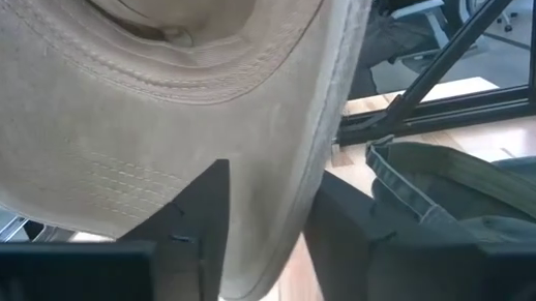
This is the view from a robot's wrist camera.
Question: For this image, determine the depth of the beige hat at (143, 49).
A. 0.146 m B. 0.232 m
Answer: A

Question: how much do i slide the jaws over and up or down so they're lined up on the beige hat
A. 0.050 m left and 0.034 m down B. 0.050 m right and 0.034 m up C. 0.050 m left and 0.034 m up D. 0.050 m right and 0.034 m down
Answer: C

